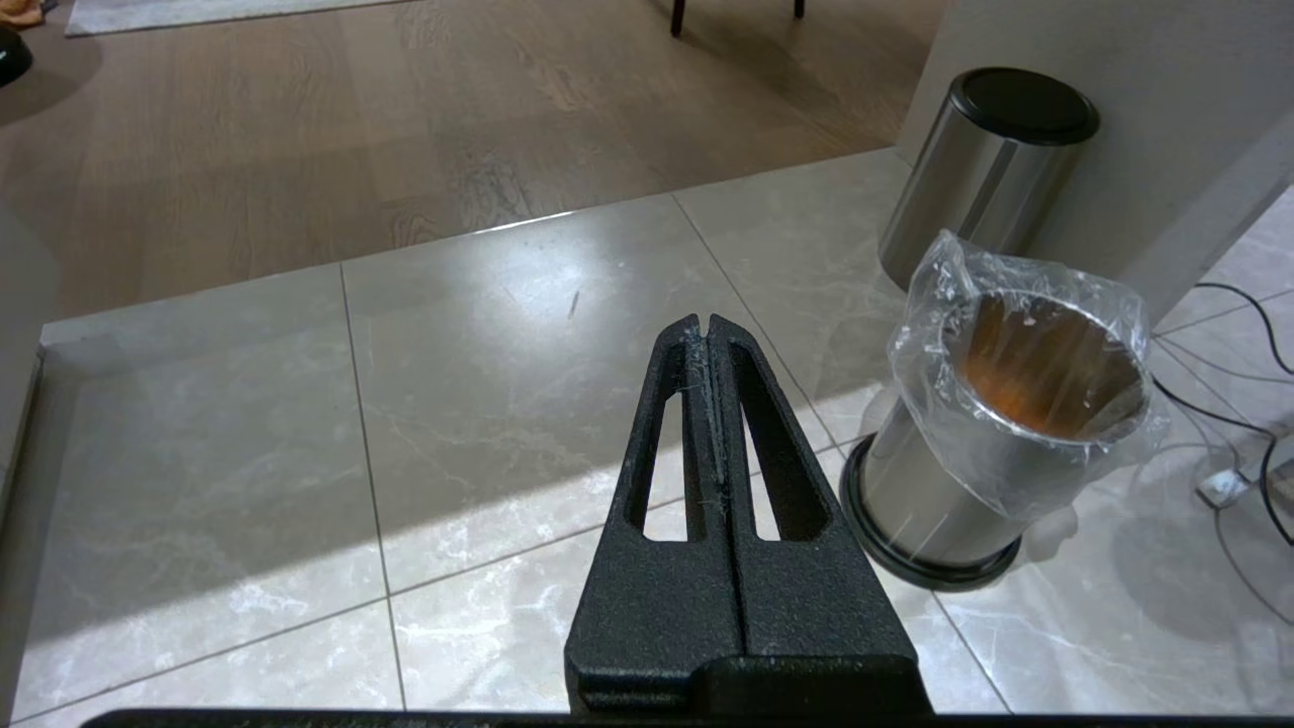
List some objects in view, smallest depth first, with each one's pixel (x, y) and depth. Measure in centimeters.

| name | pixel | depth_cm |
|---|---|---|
| clear plastic bag | [1028, 381] | 74.2 |
| silver trash can | [1002, 143] | 87.9 |

